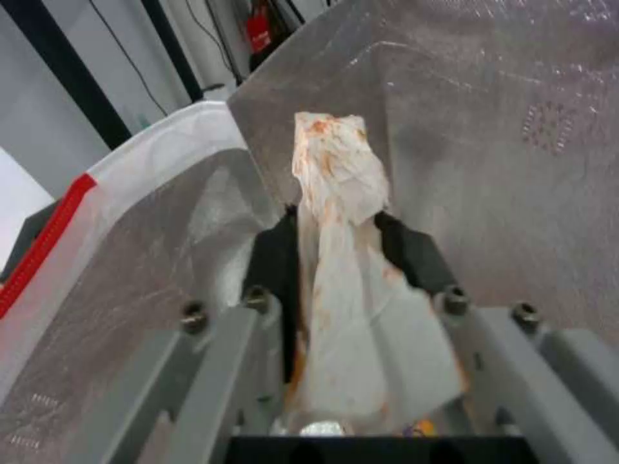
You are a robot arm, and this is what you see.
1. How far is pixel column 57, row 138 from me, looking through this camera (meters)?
I'd estimate 0.671 meters.
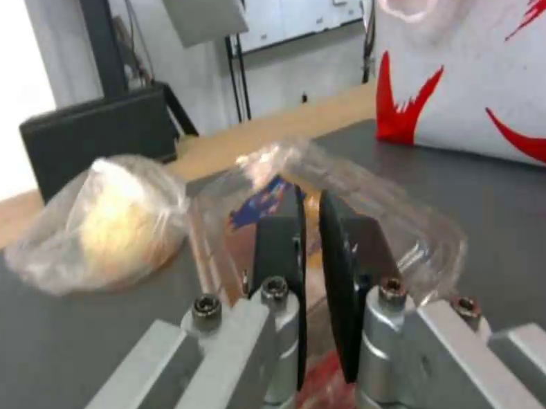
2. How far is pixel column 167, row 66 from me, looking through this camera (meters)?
I'd estimate 2.703 meters.
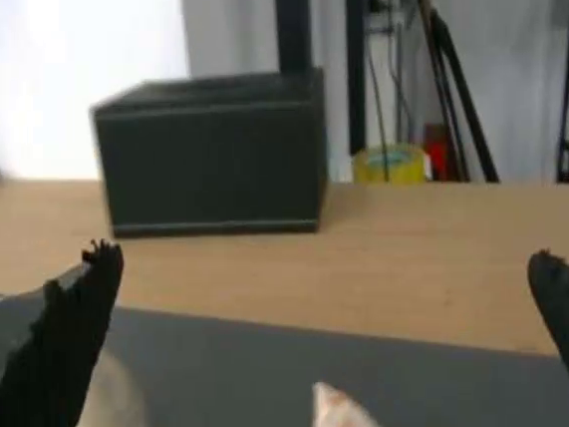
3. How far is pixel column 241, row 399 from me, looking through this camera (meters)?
I'd estimate 0.251 meters.
